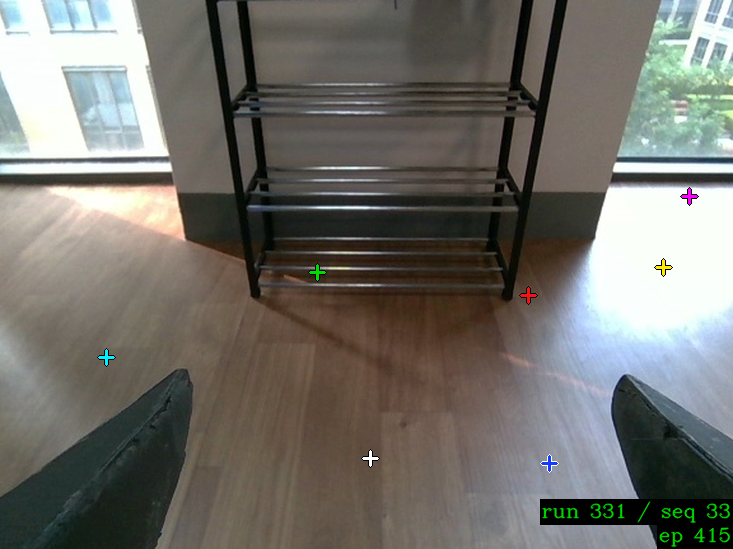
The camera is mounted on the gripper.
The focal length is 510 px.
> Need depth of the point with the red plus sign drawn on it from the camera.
Roughly 100.1 cm.
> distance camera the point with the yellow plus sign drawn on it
Roughly 108.1 cm.
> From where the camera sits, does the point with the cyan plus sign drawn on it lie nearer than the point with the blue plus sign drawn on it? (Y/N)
N.
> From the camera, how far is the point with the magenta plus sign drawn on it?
Roughly 135.2 cm.
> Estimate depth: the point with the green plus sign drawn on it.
Roughly 106.6 cm.
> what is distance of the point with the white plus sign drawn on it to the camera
Roughly 69.5 cm.
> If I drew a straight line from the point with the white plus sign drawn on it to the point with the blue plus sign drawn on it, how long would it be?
Roughly 24.1 cm.
